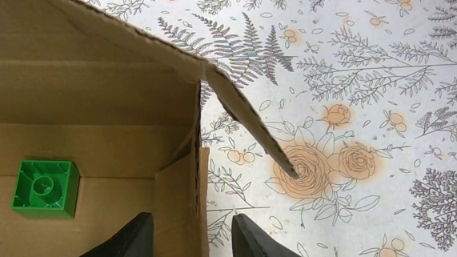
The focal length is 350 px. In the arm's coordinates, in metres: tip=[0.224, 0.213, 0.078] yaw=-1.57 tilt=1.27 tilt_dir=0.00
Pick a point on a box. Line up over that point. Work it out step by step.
Box: pixel (2, 76)
Where the gripper would land: (191, 236)
Error right in the image: about -0.068 m
Error up in the image: about 0.041 m
Image right, in the arm's axes = (cos(yaw), sin(yaw)) = (cos(-1.57), sin(-1.57)) = (0.001, -1.000)
Image up, in the arm's axes = (-sin(yaw), cos(yaw)) = (1.000, 0.001)
Move = error right * image right + error up * image up = -0.068 * (0.001, -1.000) + 0.041 * (1.000, 0.001) = (0.041, 0.068) m
Goal = tip + move = (0.224, 0.213) + (0.041, 0.068) = (0.265, 0.281) m
Distance to move = sqrt(0.041^2 + 0.068^2) = 0.079 m
Lined up before moving (within 0.02 m)? 0.079 >= 0.02, so no
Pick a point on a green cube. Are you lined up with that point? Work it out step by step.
Green cube: pixel (47, 179)
Where the gripper would land: (191, 236)
Error right in the image: about -0.089 m
Error up in the image: about 0.041 m
Image right, in the arm's axes = (cos(yaw), sin(yaw)) = (cos(-1.57), sin(-1.57)) = (0.001, -1.000)
Image up, in the arm's axes = (-sin(yaw), cos(yaw)) = (1.000, 0.001)
Move = error right * image right + error up * image up = -0.089 * (0.001, -1.000) + 0.041 * (1.000, 0.001) = (0.041, 0.089) m
Goal = tip + move = (0.224, 0.213) + (0.041, 0.089) = (0.265, 0.302) m
Distance to move = sqrt(0.041^2 + 0.089^2) = 0.098 m
Lined up (within 0.02 m)? 0.098 >= 0.02, so no
